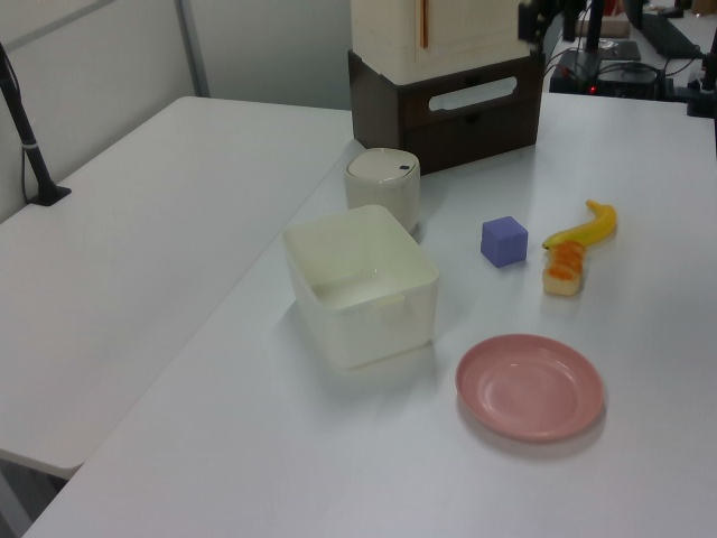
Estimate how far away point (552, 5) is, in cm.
105.3
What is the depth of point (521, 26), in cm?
106.1
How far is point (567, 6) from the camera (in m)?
1.10
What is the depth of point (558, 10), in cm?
107.5
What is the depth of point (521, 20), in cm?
105.6
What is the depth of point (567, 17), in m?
1.12
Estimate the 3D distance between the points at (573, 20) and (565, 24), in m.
0.01
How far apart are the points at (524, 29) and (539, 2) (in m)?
0.04
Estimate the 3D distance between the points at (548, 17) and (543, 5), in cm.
2.2
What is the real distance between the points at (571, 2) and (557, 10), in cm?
2.9
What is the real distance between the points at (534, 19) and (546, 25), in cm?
2.8
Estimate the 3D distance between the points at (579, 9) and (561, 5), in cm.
5.9
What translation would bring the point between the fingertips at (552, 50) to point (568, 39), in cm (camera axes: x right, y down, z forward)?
3.0, -2.2, 1.2
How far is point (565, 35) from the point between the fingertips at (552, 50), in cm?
4.0
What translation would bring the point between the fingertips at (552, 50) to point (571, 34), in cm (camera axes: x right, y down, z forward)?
3.2, -2.8, 0.1
